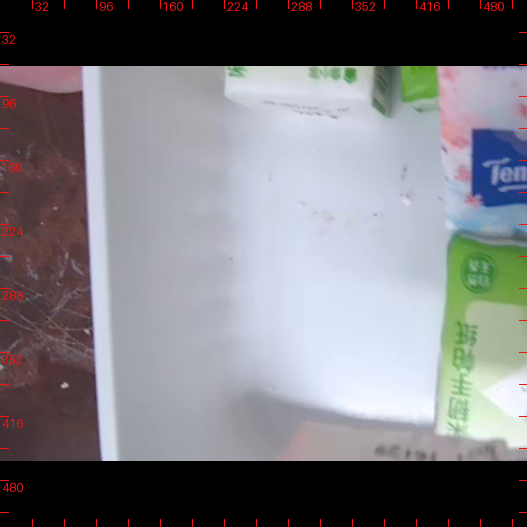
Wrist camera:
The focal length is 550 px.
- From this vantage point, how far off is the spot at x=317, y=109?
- 19.7 cm
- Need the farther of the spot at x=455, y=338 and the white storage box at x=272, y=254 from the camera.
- the white storage box at x=272, y=254
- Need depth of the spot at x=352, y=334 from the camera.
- 21.9 cm
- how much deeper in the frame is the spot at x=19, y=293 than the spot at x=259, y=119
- 5.8 cm
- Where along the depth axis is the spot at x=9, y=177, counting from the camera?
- 27.9 cm
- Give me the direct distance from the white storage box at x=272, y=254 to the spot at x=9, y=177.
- 11.9 cm
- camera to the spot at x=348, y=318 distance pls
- 21.9 cm
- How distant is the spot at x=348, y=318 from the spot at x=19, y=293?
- 14.6 cm
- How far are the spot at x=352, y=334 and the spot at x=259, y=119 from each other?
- 8.6 cm
